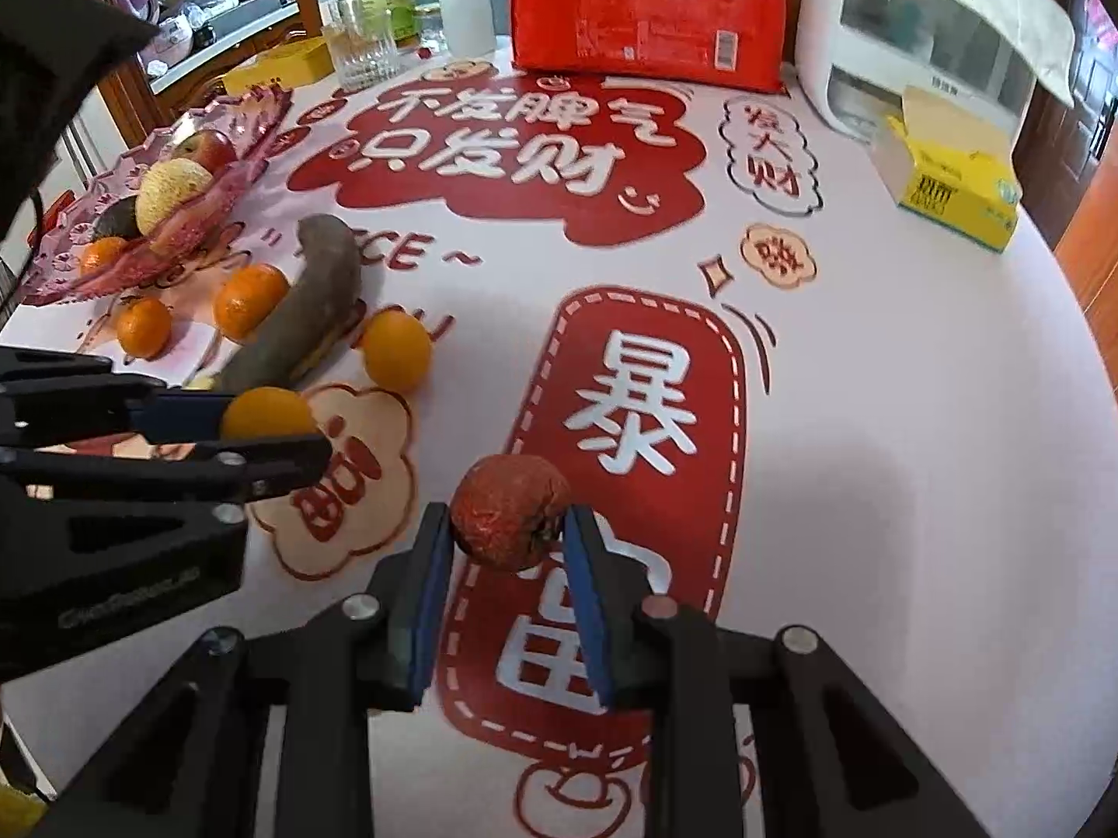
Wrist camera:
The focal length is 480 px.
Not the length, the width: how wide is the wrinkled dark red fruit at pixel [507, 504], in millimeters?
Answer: about 28 mm
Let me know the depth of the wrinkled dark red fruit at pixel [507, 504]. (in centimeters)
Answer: about 11.2 cm
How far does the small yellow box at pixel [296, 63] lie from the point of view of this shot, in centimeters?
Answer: about 47.2 cm
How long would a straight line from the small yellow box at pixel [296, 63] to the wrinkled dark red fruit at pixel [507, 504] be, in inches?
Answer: about 25.6 in
